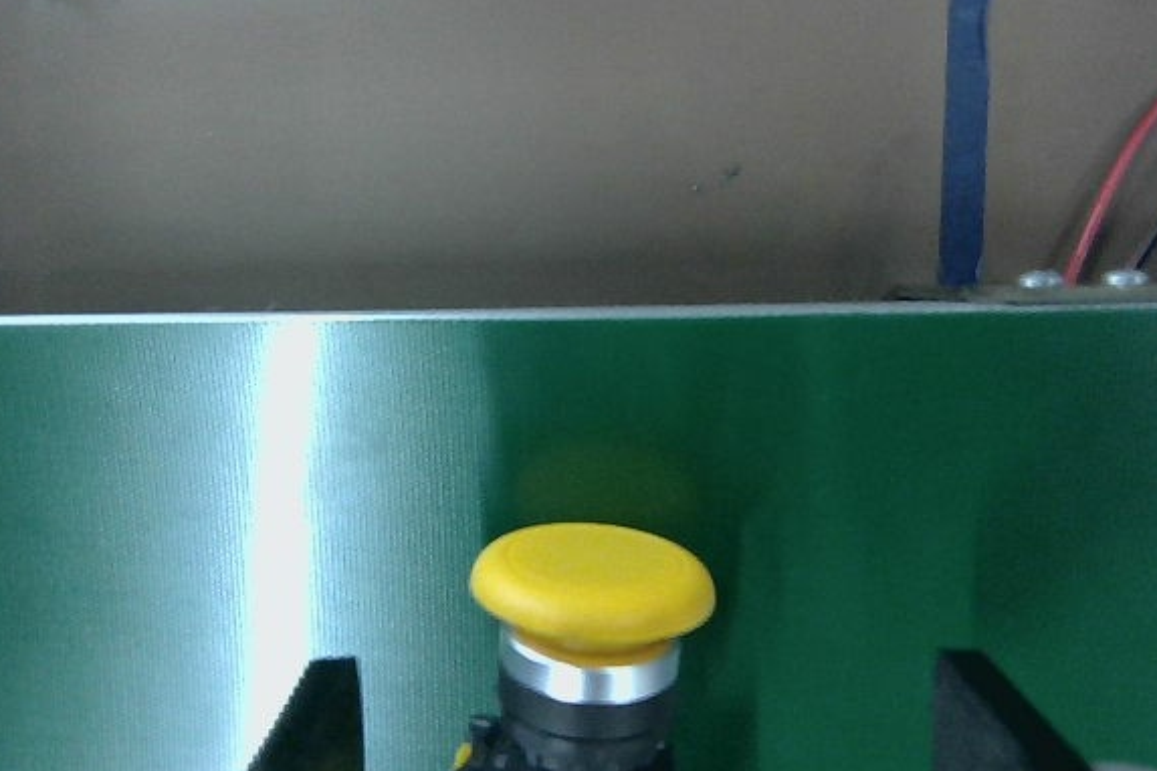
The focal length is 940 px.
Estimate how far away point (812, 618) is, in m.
0.169
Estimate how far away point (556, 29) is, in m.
0.237
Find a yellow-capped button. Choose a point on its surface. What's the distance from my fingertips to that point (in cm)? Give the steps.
Where the fingertips would meet: at (640, 675), depth ~ 16.0 cm
Yellow-capped button: at (596, 594), depth ~ 15.1 cm
Forward = object depth - fingertip depth = 15.1 - 16.0 = -0.9 cm
Right of the fingertips ~ -0.8 cm
Down from the fingertips ~ -1.6 cm
Straight-line distance = sqrt(forward**2 + right**2 + down**2) = sqrt((-0.9)**2 + (-0.8)**2 + (-1.6)**2) = 2.0 cm
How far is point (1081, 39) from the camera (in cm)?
22.3
